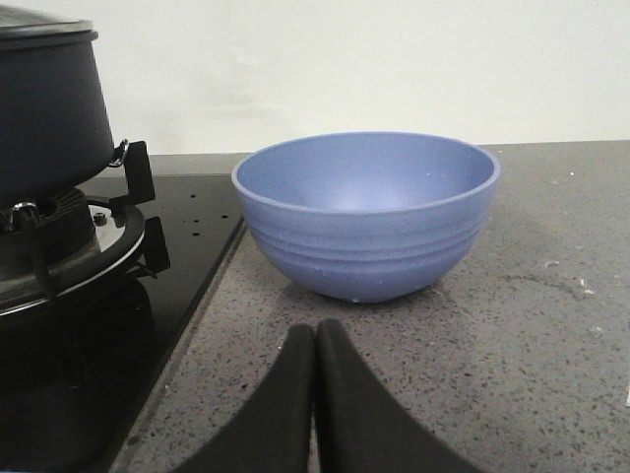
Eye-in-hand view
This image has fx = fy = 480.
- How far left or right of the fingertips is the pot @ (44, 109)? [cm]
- 14.8 centimetres left
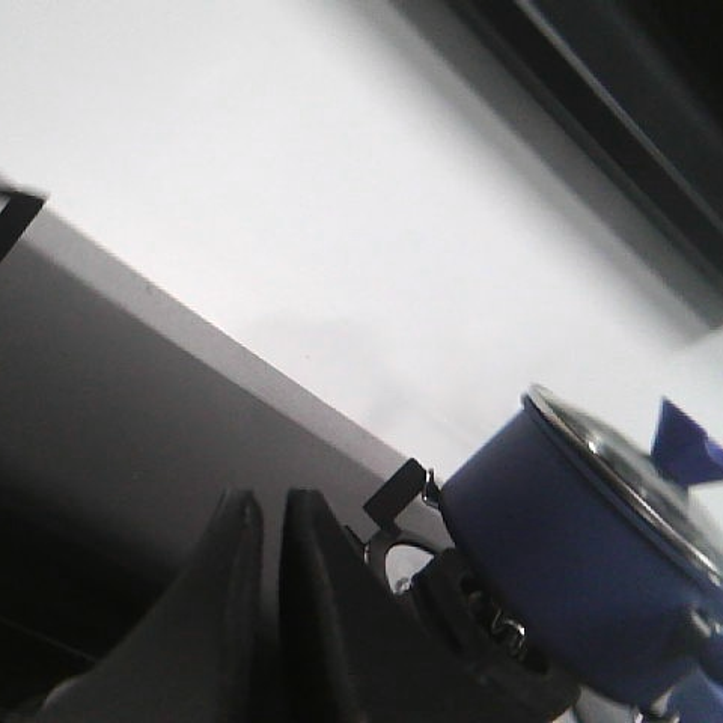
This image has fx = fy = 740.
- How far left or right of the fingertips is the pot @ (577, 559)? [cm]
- 14.7 centimetres right
